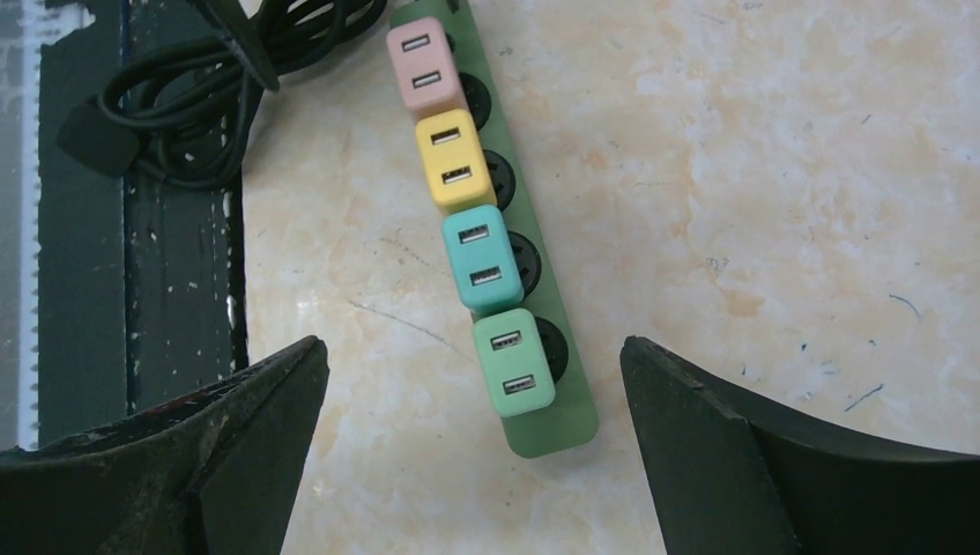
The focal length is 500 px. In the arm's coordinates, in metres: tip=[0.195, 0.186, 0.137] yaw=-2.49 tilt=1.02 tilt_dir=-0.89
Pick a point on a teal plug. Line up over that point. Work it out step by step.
Teal plug: pixel (474, 230)
Going straight down, the gripper lands at: (484, 351)
Error right in the picture ≈ -0.004 m
Error up in the picture ≈ 0.049 m
Picture right, in the arm's axes = (cos(yaw), sin(yaw)) = (cos(-2.49), sin(-2.49)) = (-0.795, -0.606)
Picture up, in the arm's axes = (-sin(yaw), cos(yaw)) = (0.606, -0.795)
Move = error right · picture right + error up · picture up = -0.004 · (-0.795, -0.606) + 0.049 · (0.606, -0.795) = (0.033, -0.037) m
Target = tip + move = (0.195, 0.186) + (0.033, -0.037) = (0.228, 0.149) m
Length of the move = √(0.033² + (-0.037)²) = 0.050 m
Lined up to begin with (within 0.02 m)? 0.050 ≥ 0.02, so no
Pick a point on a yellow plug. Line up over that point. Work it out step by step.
Yellow plug: pixel (458, 174)
Going straight down, the gripper lands at: (484, 351)
Error right in the picture ≈ -0.011 m
Error up in the picture ≈ 0.074 m
Picture right, in the arm's axes = (cos(yaw), sin(yaw)) = (cos(-2.49), sin(-2.49)) = (-0.795, -0.606)
Picture up, in the arm's axes = (-sin(yaw), cos(yaw)) = (0.606, -0.795)
Move = error right · picture right + error up · picture up = -0.011 · (-0.795, -0.606) + 0.074 · (0.606, -0.795) = (0.054, -0.052) m
Target = tip + move = (0.195, 0.186) + (0.054, -0.052) = (0.249, 0.134) m
Length of the move = √(0.054² + (-0.052)²) = 0.075 m
Lined up to begin with (within 0.02 m)? 0.075 ≥ 0.02, so no
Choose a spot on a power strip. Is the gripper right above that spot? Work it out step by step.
Power strip: pixel (552, 428)
Going straight down, the gripper lands at: (484, 351)
Error right in the picture ≈ 0.032 m
Error up in the picture ≈ -0.038 m
Picture right, in the arm's axes = (cos(yaw), sin(yaw)) = (cos(-2.49), sin(-2.49)) = (-0.795, -0.606)
Picture up, in the arm's axes = (-sin(yaw), cos(yaw)) = (0.606, -0.795)
Move = error right · picture right + error up · picture up = 0.032 · (-0.795, -0.606) + (-0.038) · (0.606, -0.795) = (-0.048, 0.011) m
Target = tip + move = (0.195, 0.186) + (-0.048, 0.011) = (0.147, 0.197) m
Length of the move = √((-0.048)² + 0.011²) = 0.049 m
Lined up (within 0.02 m)? 0.049 ≥ 0.02, so no
